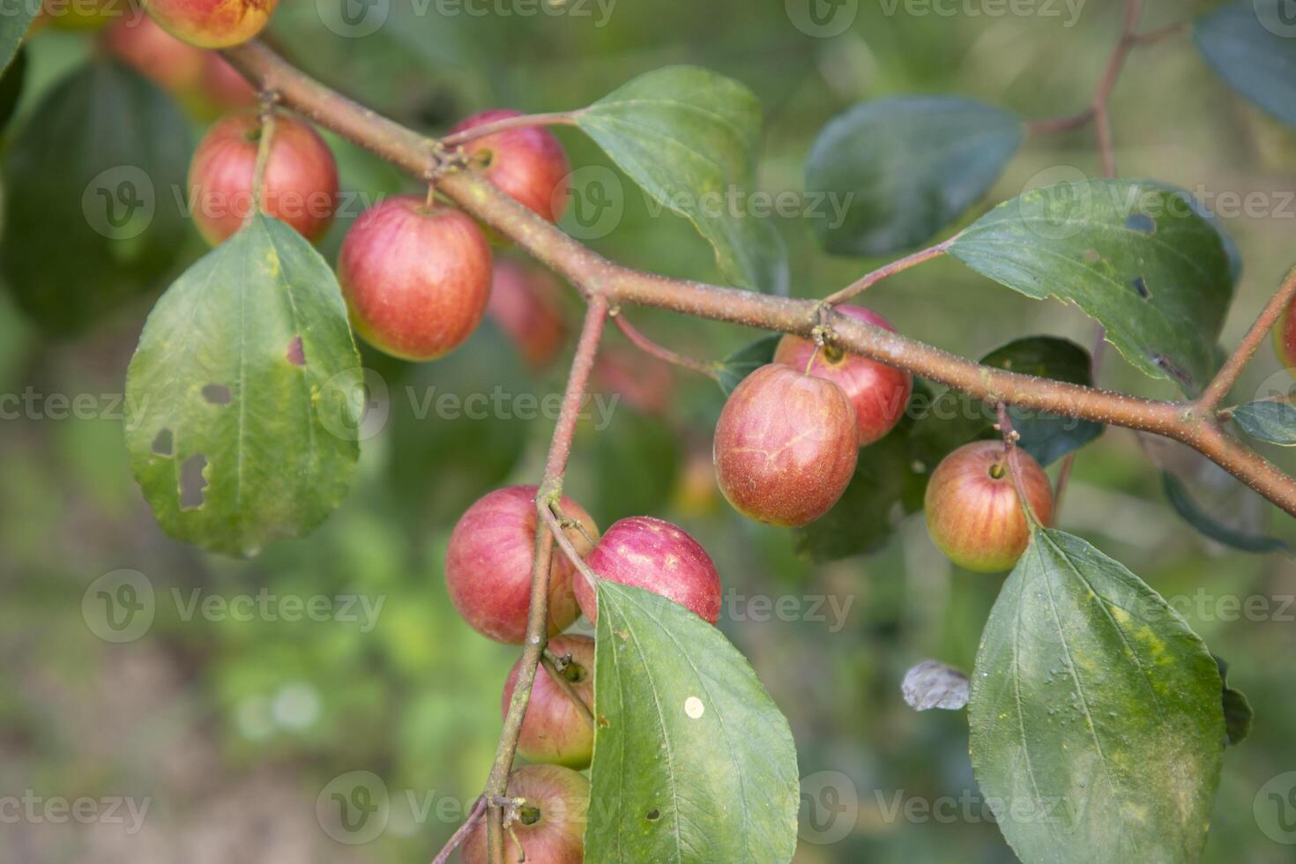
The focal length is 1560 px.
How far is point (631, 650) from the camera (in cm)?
21.9
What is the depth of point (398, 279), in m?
0.259
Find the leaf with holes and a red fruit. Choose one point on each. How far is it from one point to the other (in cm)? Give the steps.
Leaf with holes: pixel (245, 394), depth ≈ 25.0 cm
Red fruit: pixel (415, 278), depth ≈ 25.8 cm
Offset across the image ≈ 3.2 cm
Depth offset = 25.8 - 25.0 = 0.8 cm
Total distance = sqrt(offset across the image^2 + depth offset^2) = sqrt(3.2^2 + 0.8^2) = 3.3 cm
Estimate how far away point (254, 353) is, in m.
0.249
